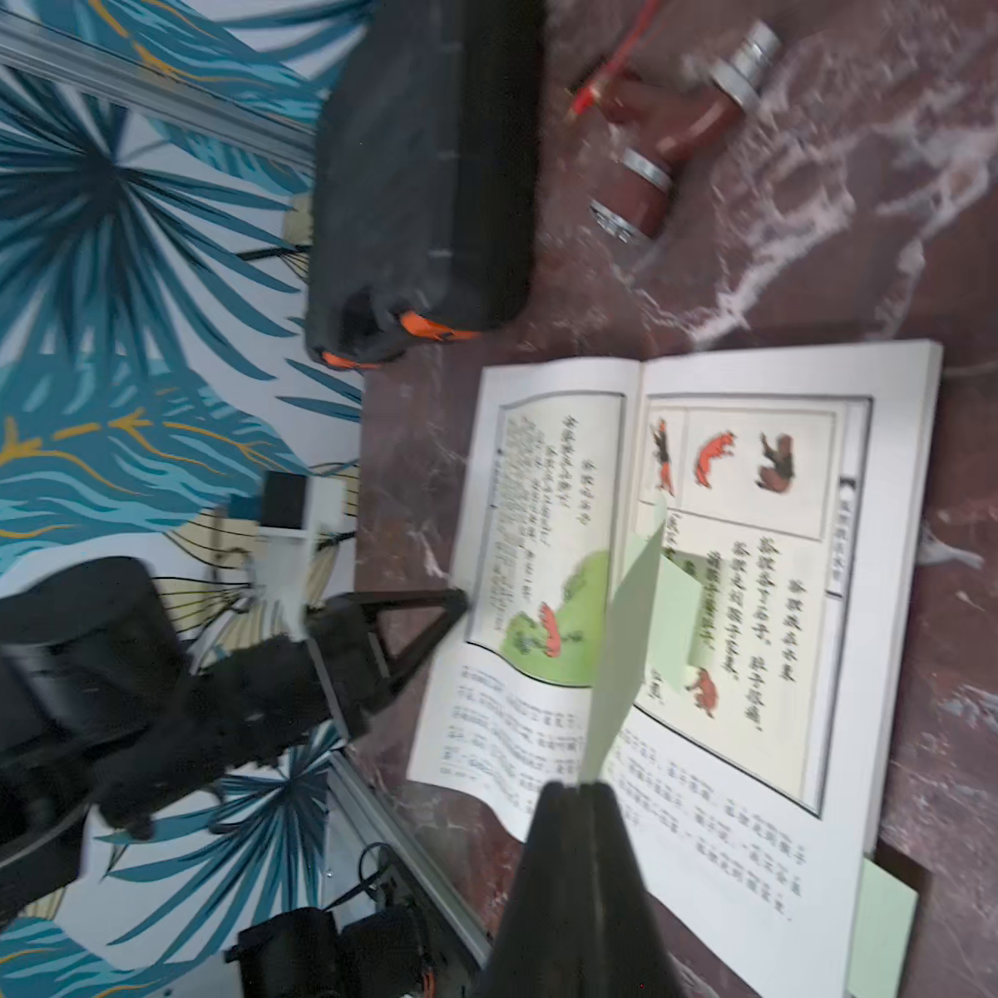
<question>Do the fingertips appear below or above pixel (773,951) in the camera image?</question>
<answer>Above</answer>
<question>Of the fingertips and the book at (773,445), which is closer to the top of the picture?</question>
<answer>The book at (773,445)</answer>
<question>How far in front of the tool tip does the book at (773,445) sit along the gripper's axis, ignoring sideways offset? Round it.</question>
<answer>Approx. 18 cm</answer>
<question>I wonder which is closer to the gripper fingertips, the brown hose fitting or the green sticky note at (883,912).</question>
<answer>The green sticky note</answer>
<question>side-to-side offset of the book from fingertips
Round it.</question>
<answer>Right: 9 cm</answer>
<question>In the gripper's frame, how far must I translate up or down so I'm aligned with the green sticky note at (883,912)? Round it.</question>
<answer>Down: 14 cm</answer>
